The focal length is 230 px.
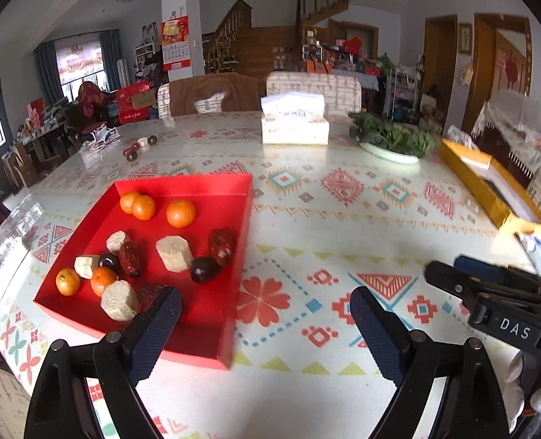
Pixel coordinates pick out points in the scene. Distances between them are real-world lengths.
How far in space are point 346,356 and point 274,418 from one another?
0.252ft

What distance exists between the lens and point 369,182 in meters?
0.349

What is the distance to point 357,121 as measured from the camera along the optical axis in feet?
1.593

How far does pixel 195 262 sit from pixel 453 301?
0.274 meters

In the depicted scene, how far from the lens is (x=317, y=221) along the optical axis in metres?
0.277

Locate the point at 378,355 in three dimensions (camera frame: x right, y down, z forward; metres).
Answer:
(0.044, 0.054, 0.071)

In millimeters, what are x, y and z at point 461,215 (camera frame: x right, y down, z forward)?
(323, -9, 284)

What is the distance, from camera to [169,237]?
22.1 centimetres

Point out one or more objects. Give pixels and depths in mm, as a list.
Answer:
- table (200, 150): 455 mm
- tissue box (295, 124): 426 mm

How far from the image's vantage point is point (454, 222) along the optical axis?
0.890 feet

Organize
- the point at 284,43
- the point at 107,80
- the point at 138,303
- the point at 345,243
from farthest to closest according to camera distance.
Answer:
the point at 107,80 → the point at 284,43 → the point at 345,243 → the point at 138,303

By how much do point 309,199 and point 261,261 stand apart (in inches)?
4.88

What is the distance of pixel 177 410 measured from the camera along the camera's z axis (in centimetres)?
11.6

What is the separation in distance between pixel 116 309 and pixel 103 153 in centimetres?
58.7

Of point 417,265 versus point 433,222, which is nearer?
point 417,265

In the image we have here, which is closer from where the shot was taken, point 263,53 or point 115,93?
point 115,93

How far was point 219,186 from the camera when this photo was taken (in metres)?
0.310

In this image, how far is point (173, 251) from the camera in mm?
206
